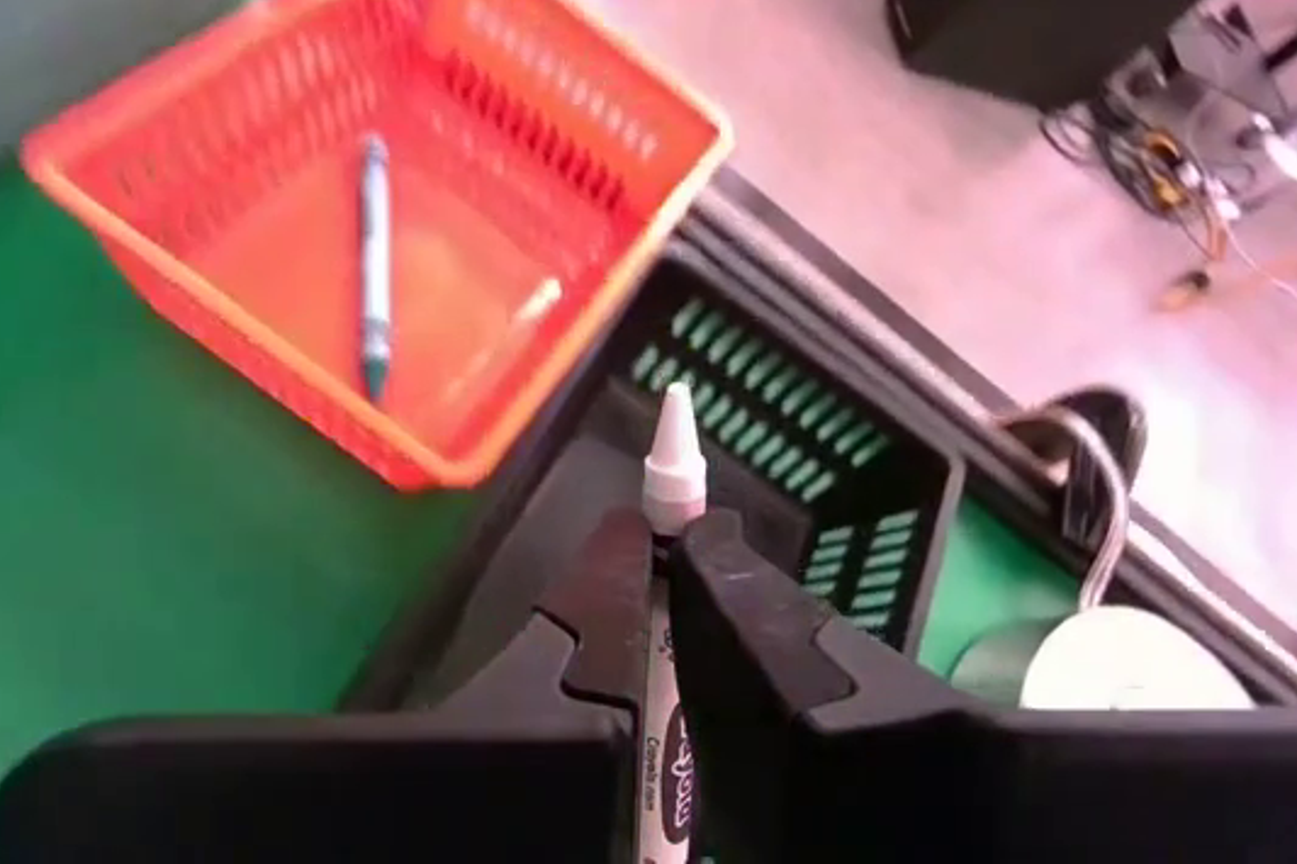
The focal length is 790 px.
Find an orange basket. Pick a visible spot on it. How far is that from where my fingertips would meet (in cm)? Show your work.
Where the fingertips would meet: pixel (676, 552), depth ≈ 10.9 cm
Orange basket: pixel (558, 149), depth ≈ 27.4 cm
Forward = object depth − fingertip depth = 27.4 − 10.9 = 16.5 cm
Right of the fingertips ≈ -2.5 cm
Down from the fingertips ≈ -11.1 cm
Total distance = √(forward² + right² + down²) = √(16.5² + (-2.5)² + (-11.1)²) = 20.0 cm
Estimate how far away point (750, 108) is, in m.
1.749
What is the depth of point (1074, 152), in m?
2.237
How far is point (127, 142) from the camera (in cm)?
17.5
